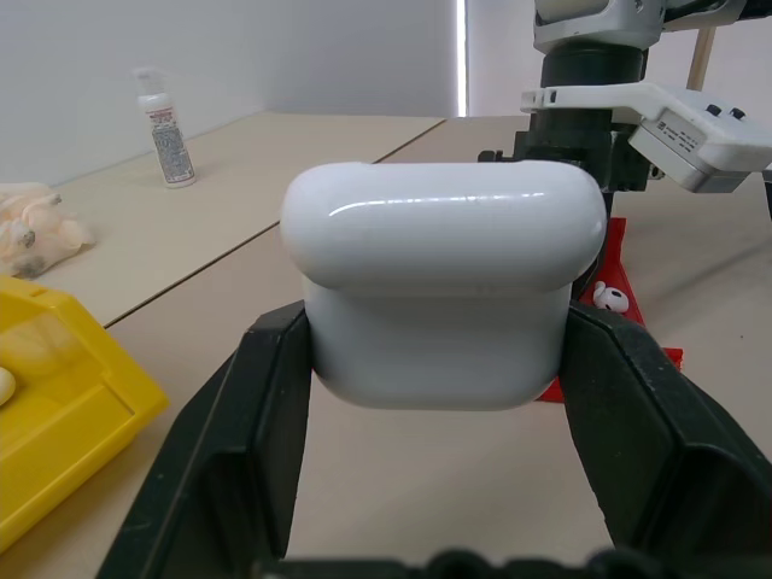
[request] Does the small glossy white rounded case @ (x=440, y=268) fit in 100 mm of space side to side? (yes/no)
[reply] Yes.
